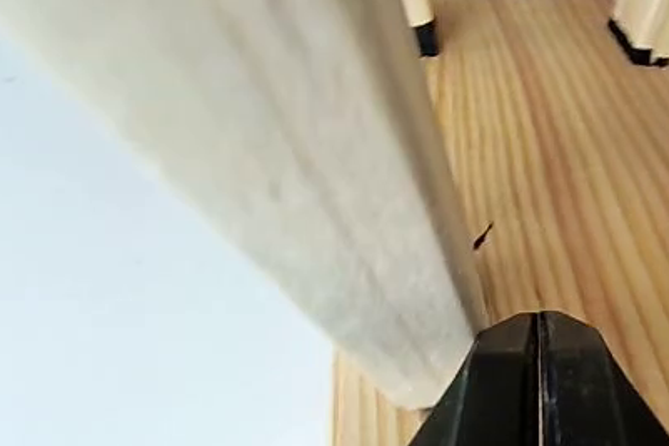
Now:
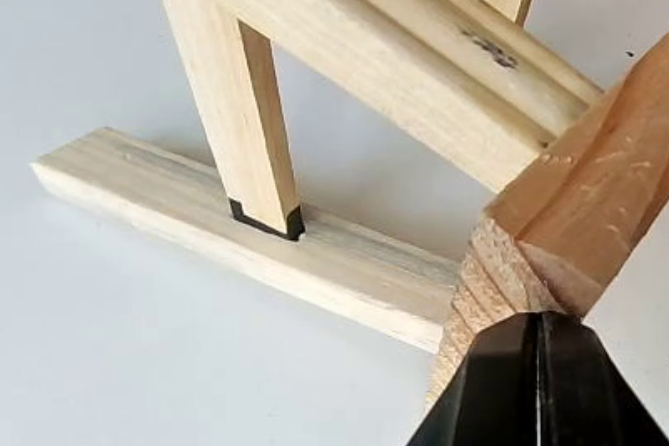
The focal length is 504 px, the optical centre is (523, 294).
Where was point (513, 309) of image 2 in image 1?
moved
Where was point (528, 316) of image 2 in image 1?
on the gripper
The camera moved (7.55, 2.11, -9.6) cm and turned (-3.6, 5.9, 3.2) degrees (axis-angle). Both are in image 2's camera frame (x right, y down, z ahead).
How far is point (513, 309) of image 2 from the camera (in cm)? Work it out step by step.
Same point in image 1: it moved, so can't triangulate
Depth ≈ 10.5 cm
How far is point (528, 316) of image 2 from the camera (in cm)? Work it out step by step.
Same point in image 1: it moves with the camera, so can't triangulate
Depth ≈ 9.3 cm
